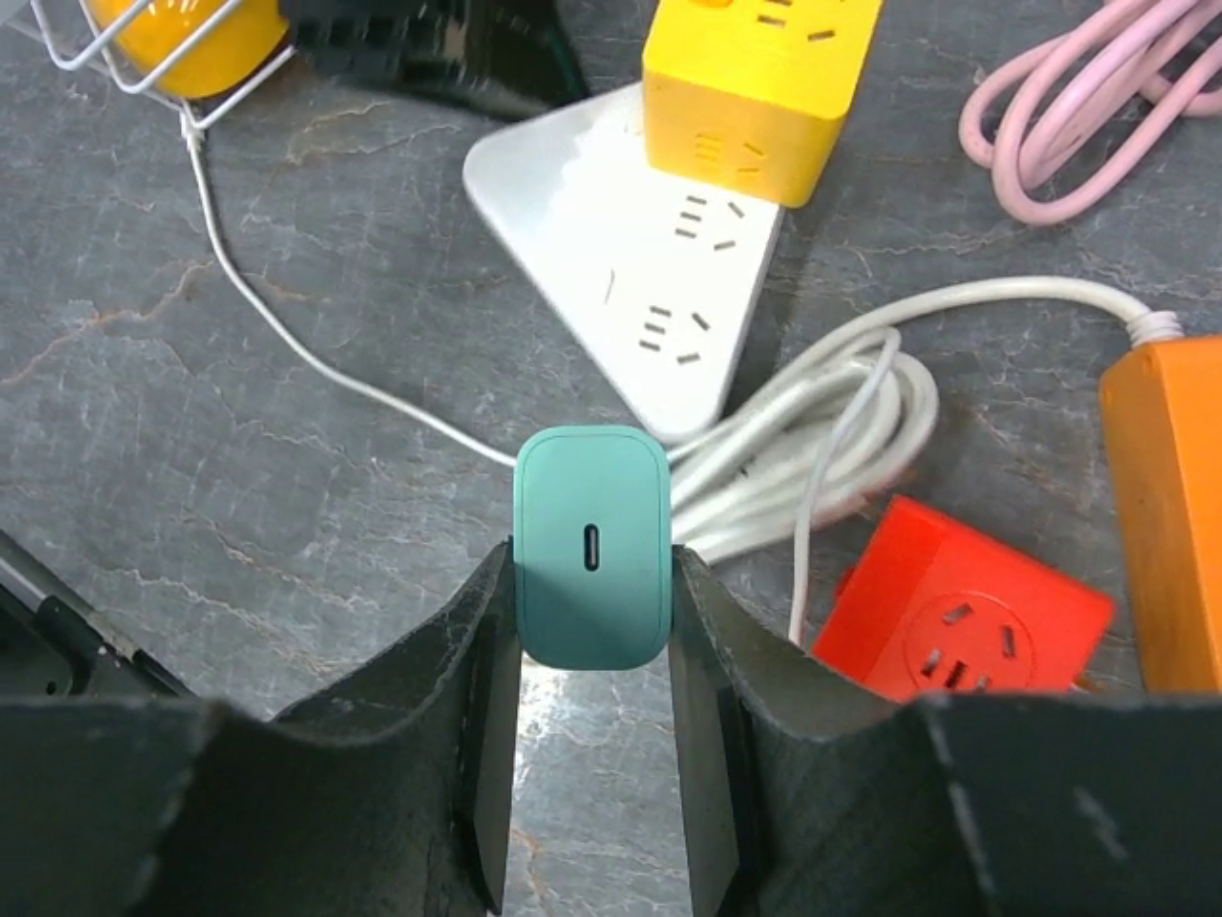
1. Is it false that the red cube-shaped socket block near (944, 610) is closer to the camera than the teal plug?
yes
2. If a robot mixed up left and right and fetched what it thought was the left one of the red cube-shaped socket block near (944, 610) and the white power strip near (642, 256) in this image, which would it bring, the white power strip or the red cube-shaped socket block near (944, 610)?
the red cube-shaped socket block
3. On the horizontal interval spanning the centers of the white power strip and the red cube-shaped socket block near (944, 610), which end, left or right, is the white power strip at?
left
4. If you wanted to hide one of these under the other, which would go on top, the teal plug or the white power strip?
the white power strip
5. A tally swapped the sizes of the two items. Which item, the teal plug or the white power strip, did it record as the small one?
the white power strip
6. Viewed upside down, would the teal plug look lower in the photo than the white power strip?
no
